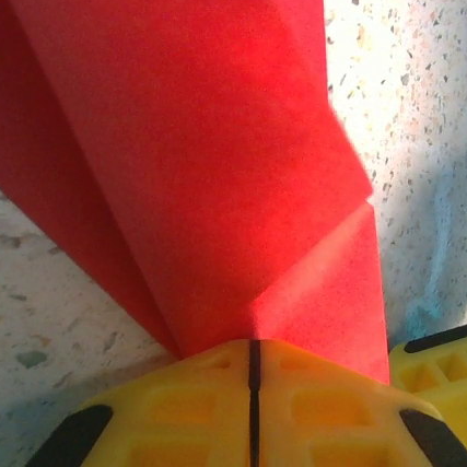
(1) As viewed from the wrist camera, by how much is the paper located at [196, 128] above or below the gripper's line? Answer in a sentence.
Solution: Jog 5.2 cm up.
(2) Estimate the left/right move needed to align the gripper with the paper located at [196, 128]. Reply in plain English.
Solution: Roughly 1.0 cm to the left for the paper located at [196, 128].
